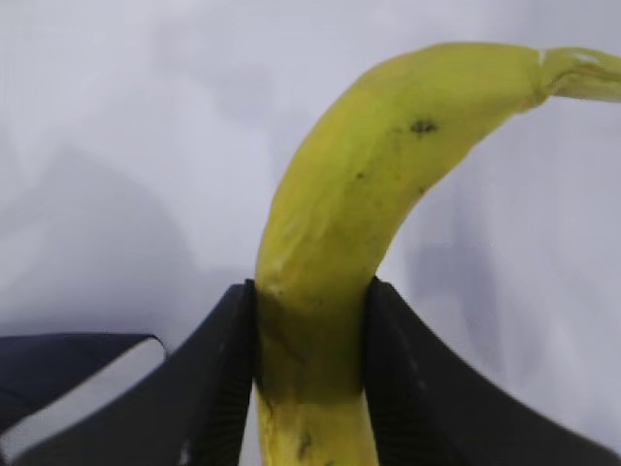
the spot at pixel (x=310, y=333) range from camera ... 11 centimetres.
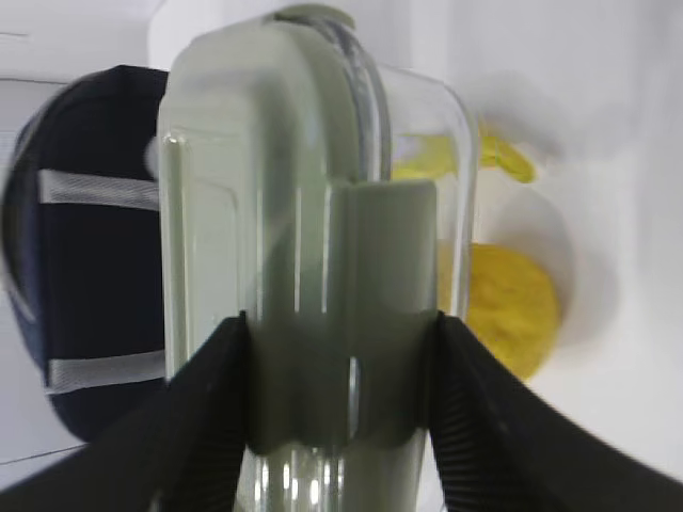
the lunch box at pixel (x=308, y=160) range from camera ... 9 centimetres.
